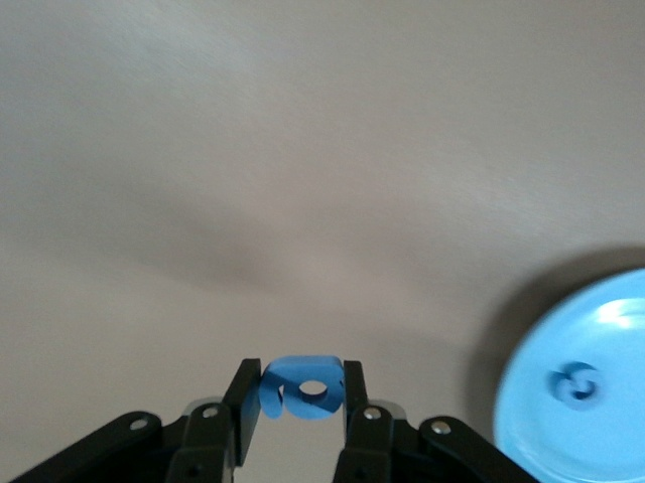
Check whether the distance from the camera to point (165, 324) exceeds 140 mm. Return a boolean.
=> True
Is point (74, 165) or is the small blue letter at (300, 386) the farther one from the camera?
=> point (74, 165)
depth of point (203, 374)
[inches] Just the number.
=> 10.7
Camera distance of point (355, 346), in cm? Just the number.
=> 26.6
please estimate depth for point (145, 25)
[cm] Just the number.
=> 22.0
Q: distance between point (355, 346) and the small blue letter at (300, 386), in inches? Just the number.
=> 4.5
